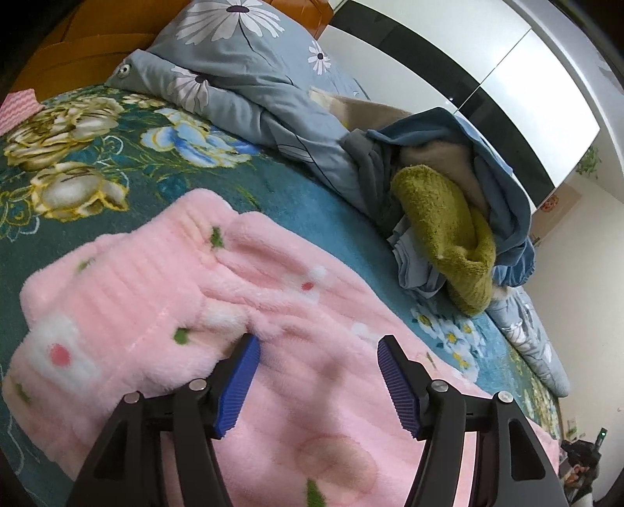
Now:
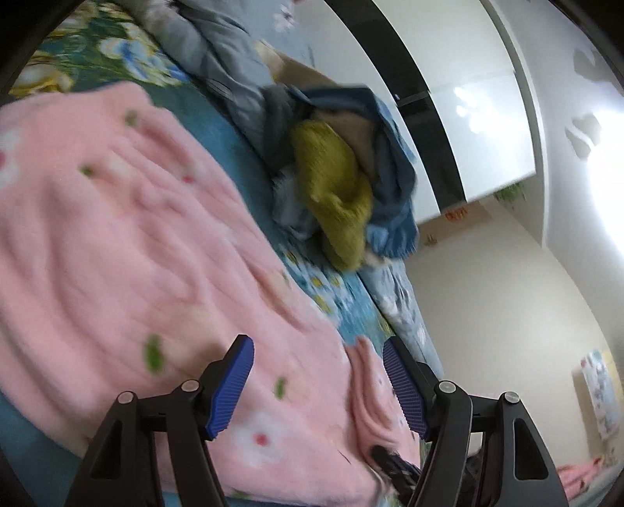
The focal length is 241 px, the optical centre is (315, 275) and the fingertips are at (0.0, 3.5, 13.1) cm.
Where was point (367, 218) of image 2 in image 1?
[494, 261]
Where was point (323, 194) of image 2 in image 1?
[447, 248]
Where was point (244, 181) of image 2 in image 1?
[360, 251]
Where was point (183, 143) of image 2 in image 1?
[290, 248]
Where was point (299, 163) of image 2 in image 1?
[410, 216]
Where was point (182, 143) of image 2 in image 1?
[290, 250]
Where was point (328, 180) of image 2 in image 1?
[447, 230]
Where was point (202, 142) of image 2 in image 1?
[302, 221]
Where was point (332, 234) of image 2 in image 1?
[462, 288]
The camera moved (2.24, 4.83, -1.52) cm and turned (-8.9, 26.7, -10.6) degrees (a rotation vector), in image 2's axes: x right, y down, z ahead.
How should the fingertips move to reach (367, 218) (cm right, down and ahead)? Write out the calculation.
In image 1: (494, 261)
Lens distortion: too large to triangulate
Estimated depth ≈ 32.1 cm
Right of the camera ≈ 7.2 cm
Down from the camera ≈ -7.9 cm
From the fingertips = (right, down, depth) − fingertips = (7.2, -7.9, 32.1) − (0.0, 3.5, 13.1) = (7.2, -11.4, 19.0) cm
Is that point where the fingertips would close? no
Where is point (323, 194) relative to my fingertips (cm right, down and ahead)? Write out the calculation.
In image 1: (447, 248)
Lens distortion: too large to triangulate
Estimated depth ≈ 29.7 cm
Right of the camera ≈ 1.1 cm
Down from the camera ≈ -10.4 cm
From the fingertips = (right, down, depth) − fingertips = (1.1, -10.4, 29.7) − (0.0, 3.5, 13.1) = (1.1, -13.9, 16.6) cm
Is that point where the fingertips would close? no
